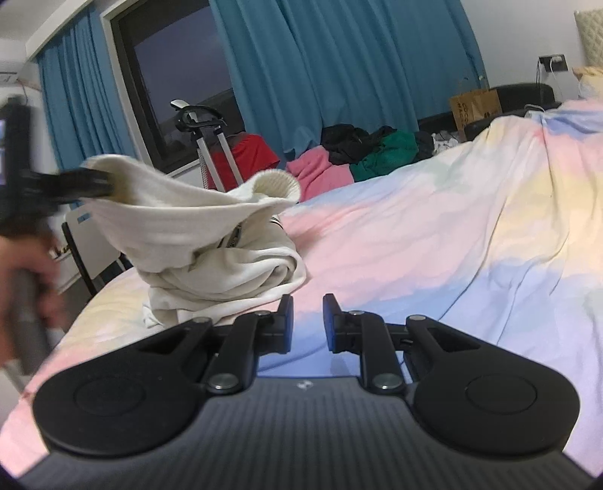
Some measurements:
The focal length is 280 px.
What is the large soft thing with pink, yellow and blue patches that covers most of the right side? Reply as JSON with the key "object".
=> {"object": "bedding"}
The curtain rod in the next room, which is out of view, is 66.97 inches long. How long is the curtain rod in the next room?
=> The curtain rod in the next room is 66.97 inches long.
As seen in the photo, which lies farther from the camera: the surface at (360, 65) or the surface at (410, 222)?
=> the surface at (360, 65)
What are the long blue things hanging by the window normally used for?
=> They are curtains, normally used to block light and give privacy.
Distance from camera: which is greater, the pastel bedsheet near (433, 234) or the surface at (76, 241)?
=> the surface at (76, 241)
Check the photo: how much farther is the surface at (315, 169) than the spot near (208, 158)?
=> 0.3 m
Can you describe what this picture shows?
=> A black two-jawed gripper faces a bed with pastel bedding, where a cream-colored garment is being lifted on the left, with a pile of clothes and blue curtains behind.
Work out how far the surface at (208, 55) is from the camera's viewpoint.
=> 1.5 m
